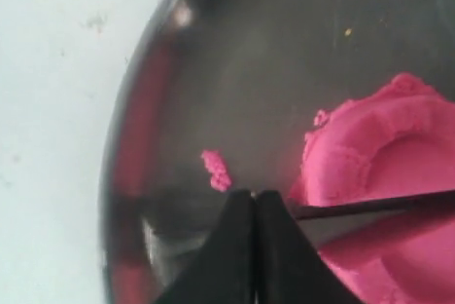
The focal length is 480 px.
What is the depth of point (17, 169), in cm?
16.3
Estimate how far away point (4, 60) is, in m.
0.167
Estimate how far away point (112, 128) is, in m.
0.158
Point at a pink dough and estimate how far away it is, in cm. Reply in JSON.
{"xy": [213, 161], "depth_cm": 16.7}
